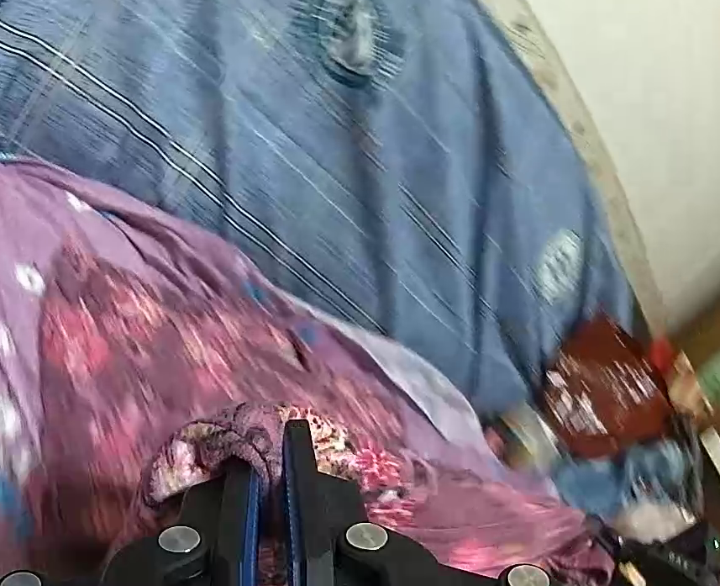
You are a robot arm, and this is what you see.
Prompt: please estimate depth for the surface at (386,151)
1) 0.562 m 2) 0.325 m
Response: 1) 0.562 m

Prompt: Work out how far the surface at (607,176) is from the camera's viewpoint.
1) 1.113 m 2) 0.757 m
Response: 1) 1.113 m

Prompt: Give me the depth of the surface at (407,98).
1) 0.548 m 2) 1.723 m 3) 3.055 m 4) 0.971 m
Response: 1) 0.548 m

Prompt: Please report the distance between the lens and the surface at (1,368).
1) 0.155 m 2) 0.256 m
Response: 2) 0.256 m

Prompt: what is distance of the surface at (424,23) to the camera
1) 1.143 m 2) 0.533 m
Response: 2) 0.533 m

Prompt: what depth is the surface at (3,72) at
1) 1.430 m 2) 0.311 m 3) 0.667 m
Response: 2) 0.311 m

